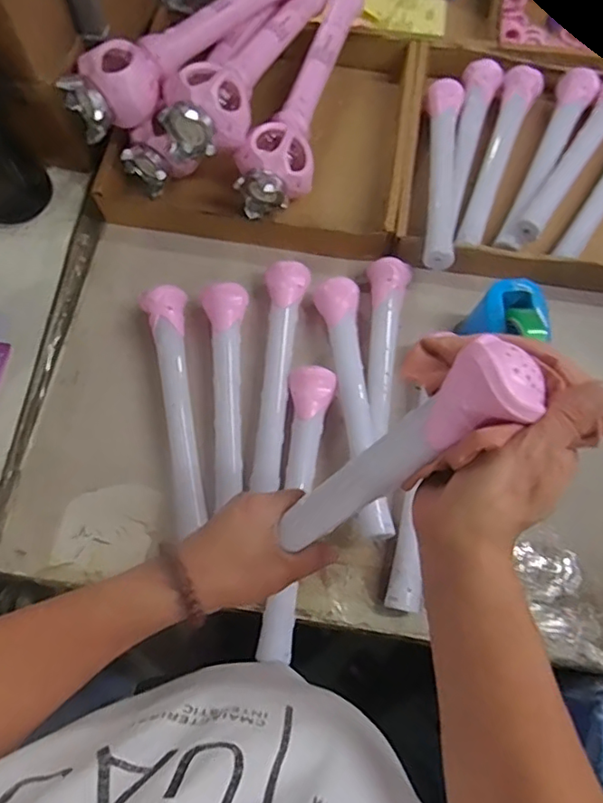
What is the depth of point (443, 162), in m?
0.686
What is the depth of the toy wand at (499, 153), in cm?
74.4
